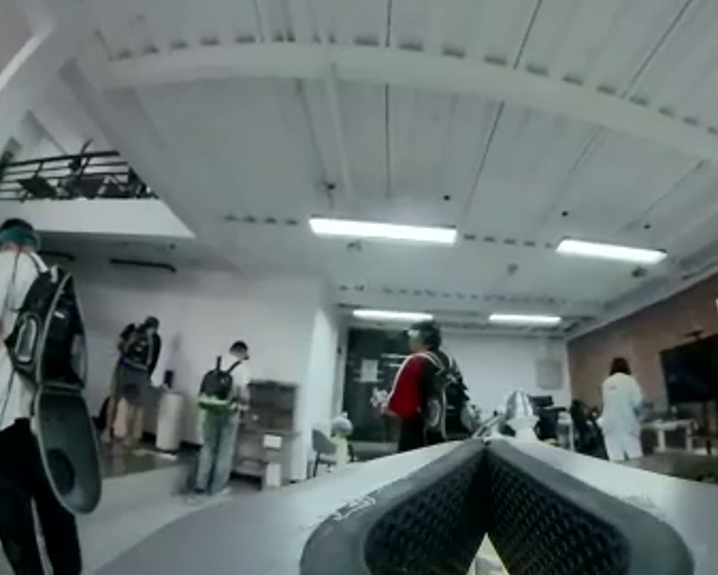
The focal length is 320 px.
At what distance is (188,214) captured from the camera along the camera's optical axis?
3.246 metres

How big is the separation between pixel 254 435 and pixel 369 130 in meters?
3.611

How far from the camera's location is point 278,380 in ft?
13.836

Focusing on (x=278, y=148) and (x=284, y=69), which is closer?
(x=284, y=69)

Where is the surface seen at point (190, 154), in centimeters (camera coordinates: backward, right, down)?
(-273.6, -149.1, -109.6)

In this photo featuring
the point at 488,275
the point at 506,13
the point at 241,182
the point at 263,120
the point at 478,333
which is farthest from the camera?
the point at 478,333

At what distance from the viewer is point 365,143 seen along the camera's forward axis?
2319 mm

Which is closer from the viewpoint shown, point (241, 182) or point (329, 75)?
point (329, 75)

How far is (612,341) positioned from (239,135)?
5.828m

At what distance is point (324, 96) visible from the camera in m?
1.990

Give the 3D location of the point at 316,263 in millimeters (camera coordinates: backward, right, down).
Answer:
(-4515, -574, -325)

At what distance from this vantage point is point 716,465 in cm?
102.1

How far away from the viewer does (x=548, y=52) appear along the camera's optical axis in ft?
4.251

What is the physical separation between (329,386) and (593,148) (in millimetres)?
4549

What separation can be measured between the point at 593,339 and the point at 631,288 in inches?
54.13

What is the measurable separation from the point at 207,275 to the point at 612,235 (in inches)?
206.62

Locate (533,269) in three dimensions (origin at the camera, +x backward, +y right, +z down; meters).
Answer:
(-3.778, 2.245, -0.241)

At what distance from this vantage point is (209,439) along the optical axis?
3.247m

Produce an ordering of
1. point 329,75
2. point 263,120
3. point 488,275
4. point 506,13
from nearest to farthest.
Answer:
point 506,13 → point 329,75 → point 263,120 → point 488,275

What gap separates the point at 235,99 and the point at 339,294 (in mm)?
3584

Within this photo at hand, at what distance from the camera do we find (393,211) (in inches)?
121.69

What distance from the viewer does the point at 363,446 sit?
5.132 m
